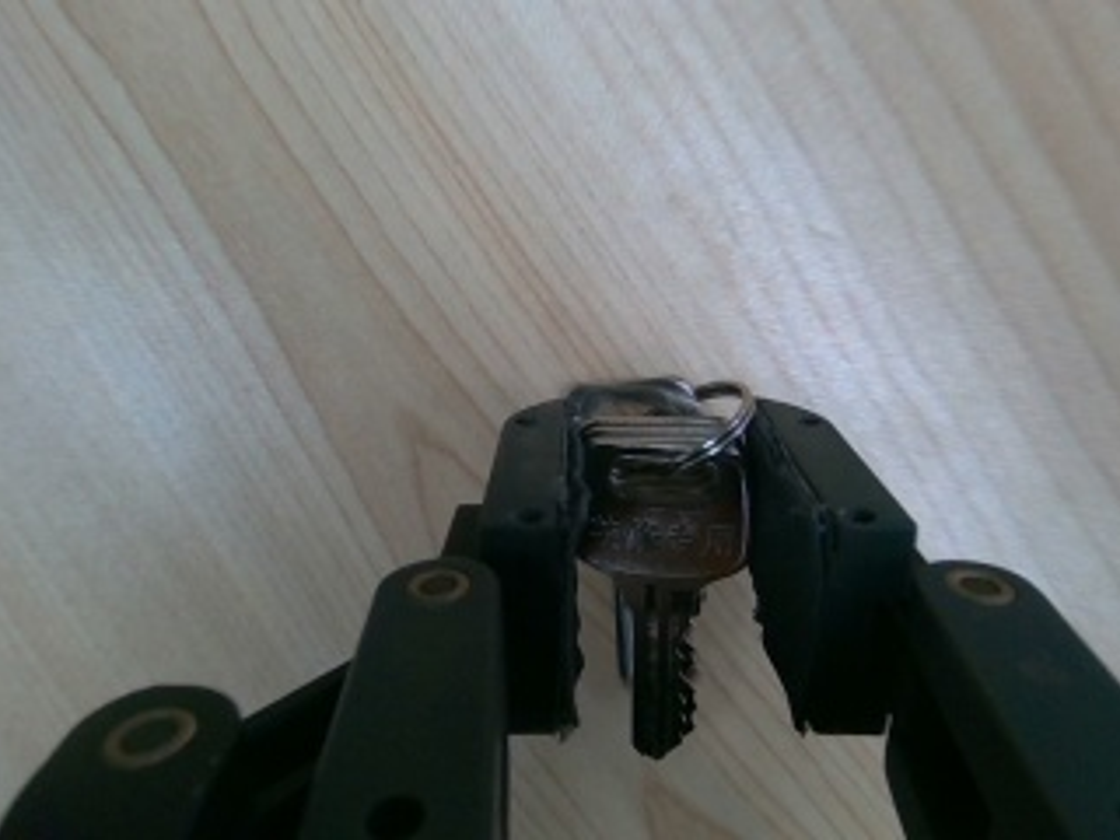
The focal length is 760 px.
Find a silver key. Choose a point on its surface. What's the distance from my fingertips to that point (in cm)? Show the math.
Where the fingertips would meet: at (657, 463), depth ~ 11.2 cm
Silver key: at (666, 505), depth ~ 10.0 cm
Forward = object depth - fingertip depth = 10.0 - 11.2 = -1.2 cm
Right of the fingertips ~ 0.0 cm
Down from the fingertips ~ 0.5 cm
Total distance = sqrt(forward**2 + right**2 + down**2) = sqrt((-1.2)**2 + 0.0**2 + 0.5**2) = 1.3 cm
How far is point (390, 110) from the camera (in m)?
0.12
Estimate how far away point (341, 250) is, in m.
0.12
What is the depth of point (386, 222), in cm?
12.3
